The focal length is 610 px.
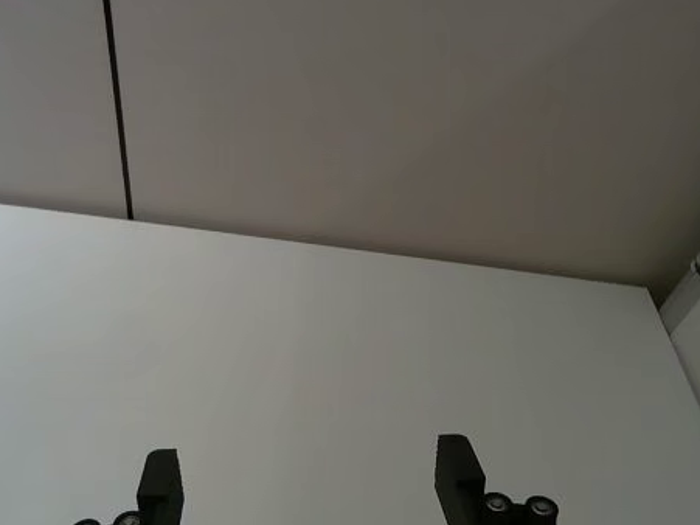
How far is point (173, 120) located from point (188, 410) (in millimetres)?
202

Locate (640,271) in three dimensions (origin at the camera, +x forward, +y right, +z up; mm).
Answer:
(502, 227, -8)

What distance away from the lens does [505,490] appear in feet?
1.17

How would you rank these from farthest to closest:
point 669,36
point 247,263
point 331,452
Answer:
point 247,263 → point 669,36 → point 331,452

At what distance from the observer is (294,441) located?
14.03 inches

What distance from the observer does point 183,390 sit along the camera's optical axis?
368 millimetres

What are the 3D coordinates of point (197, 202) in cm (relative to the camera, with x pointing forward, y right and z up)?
(47.1, -11.8, 4.6)

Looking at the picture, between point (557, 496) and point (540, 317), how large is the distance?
14.4 cm

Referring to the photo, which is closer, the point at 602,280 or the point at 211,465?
the point at 211,465

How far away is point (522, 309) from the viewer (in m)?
0.47

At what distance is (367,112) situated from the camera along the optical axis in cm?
41.9

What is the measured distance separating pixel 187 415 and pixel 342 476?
0.325 ft

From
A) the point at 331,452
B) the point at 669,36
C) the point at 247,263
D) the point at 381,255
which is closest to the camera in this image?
the point at 331,452

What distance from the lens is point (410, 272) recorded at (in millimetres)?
479

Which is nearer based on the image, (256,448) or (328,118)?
(256,448)

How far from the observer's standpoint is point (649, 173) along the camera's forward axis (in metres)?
0.45

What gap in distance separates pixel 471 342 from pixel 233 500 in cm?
20.2

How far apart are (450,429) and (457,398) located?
0.03 m

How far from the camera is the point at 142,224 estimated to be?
1.550 feet

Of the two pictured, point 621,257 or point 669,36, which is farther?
point 621,257

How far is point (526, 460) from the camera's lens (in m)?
0.38

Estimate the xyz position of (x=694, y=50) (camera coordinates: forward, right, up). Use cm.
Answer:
(39.0, 20.3, 12.5)

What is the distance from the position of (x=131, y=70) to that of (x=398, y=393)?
0.905 ft
